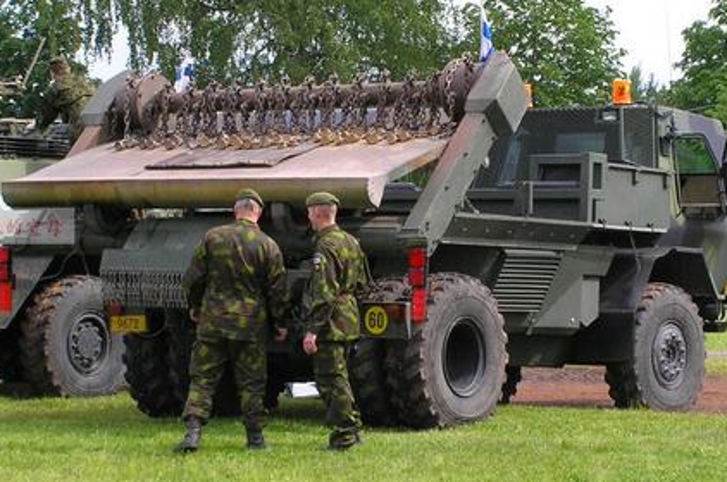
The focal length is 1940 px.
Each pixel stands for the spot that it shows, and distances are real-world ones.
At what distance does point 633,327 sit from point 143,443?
4.98m

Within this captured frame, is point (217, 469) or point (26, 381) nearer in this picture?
point (217, 469)

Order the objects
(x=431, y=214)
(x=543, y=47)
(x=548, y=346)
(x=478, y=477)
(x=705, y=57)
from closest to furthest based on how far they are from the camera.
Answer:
(x=478, y=477)
(x=431, y=214)
(x=548, y=346)
(x=543, y=47)
(x=705, y=57)

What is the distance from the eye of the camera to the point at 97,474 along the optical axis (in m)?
11.8

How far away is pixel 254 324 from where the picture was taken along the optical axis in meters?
12.9

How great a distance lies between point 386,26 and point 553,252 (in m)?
23.9

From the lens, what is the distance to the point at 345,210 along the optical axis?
46.8 ft

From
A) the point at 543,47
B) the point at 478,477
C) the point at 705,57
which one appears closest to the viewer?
the point at 478,477

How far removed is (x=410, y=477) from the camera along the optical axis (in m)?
11.6

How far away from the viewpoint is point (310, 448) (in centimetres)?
1302

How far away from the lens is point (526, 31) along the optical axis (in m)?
43.1

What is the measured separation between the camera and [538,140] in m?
17.2

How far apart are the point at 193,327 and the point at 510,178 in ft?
11.6

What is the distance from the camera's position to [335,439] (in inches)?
507

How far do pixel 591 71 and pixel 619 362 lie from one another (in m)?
25.7

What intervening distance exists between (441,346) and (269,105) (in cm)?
257

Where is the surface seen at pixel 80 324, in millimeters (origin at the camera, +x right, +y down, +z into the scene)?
(-2668, 787, 18388)

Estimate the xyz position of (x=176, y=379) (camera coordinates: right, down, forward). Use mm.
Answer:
(-1461, 1085, 15246)

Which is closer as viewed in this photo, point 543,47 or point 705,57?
point 543,47

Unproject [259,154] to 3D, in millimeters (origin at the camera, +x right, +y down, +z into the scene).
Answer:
(-780, -651, 14554)

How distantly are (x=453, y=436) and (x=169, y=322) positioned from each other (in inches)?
102

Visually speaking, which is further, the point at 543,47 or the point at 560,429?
the point at 543,47

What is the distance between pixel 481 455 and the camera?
12.5 metres
